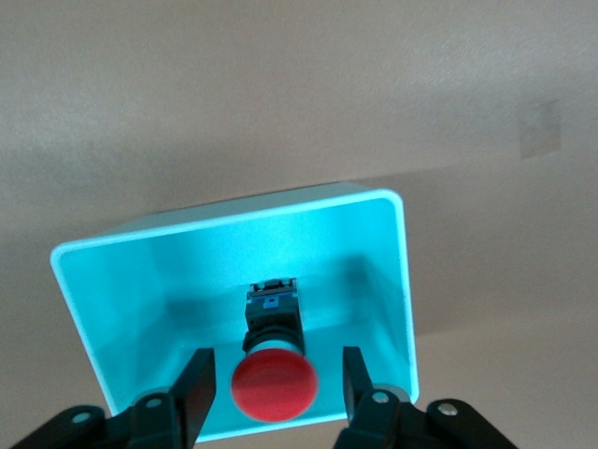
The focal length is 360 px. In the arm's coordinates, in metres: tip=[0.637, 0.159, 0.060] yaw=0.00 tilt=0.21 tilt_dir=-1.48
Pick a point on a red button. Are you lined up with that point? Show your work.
Red button: pixel (275, 381)
Going straight down, the gripper lands at: (279, 365)
Offset right in the image ≈ -0.001 m
Offset up in the image ≈ 0.002 m
Image right, in the arm's axes = (cos(yaw), sin(yaw)) = (cos(0.00), sin(0.00)) = (1.000, 0.000)
Image up, in the arm's axes = (-sin(yaw), cos(yaw)) = (0.000, 1.000)
Move = offset right * image right + offset up * image up = -0.001 * (1.000, 0.000) + 0.002 * (0.000, 1.000) = (-0.001, 0.002) m
New position = tip + move = (0.637, 0.159) + (-0.001, 0.002) = (0.636, 0.161) m
Distance to move = sqrt((-0.001)^2 + 0.002^2) = 0.002 m
Lined up (within 0.02 m)? 0.002 < 0.02, so yes
